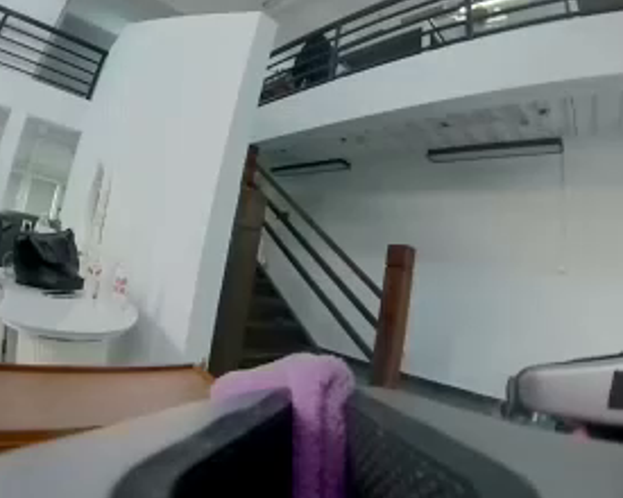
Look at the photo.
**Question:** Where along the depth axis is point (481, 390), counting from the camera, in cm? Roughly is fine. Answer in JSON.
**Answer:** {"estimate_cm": 282}

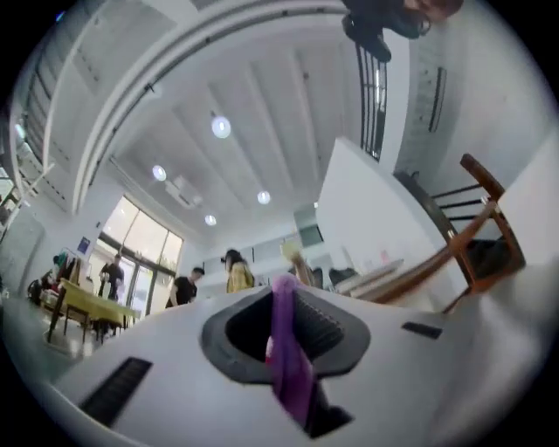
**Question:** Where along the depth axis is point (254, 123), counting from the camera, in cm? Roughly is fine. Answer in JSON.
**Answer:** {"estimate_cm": 380}

